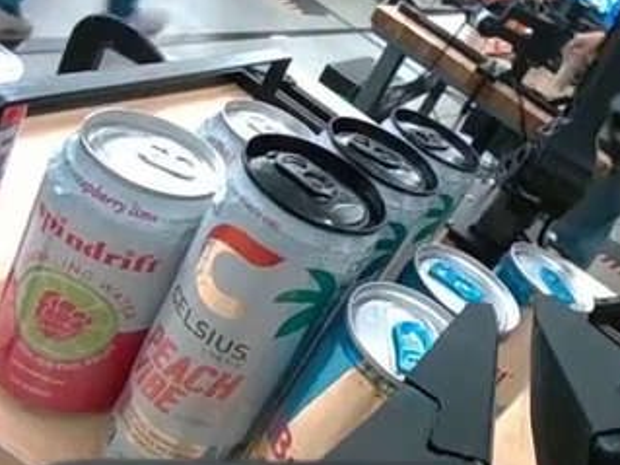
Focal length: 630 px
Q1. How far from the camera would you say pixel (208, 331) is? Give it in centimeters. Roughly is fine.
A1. 23

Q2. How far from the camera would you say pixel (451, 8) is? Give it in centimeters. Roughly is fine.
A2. 221

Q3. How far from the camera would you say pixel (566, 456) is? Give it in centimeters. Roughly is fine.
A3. 7

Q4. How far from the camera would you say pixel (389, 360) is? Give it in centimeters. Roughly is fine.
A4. 20

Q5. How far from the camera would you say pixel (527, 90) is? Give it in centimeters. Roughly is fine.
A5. 172

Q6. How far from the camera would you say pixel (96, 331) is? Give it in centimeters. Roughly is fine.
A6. 26

